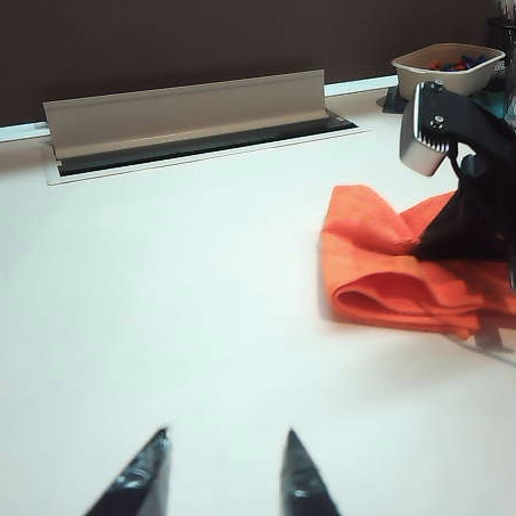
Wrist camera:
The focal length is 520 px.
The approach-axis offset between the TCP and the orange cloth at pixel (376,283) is 9.2 in.
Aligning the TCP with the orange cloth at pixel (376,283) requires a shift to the right.
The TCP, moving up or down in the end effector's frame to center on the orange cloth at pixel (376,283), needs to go 4.6 in down.
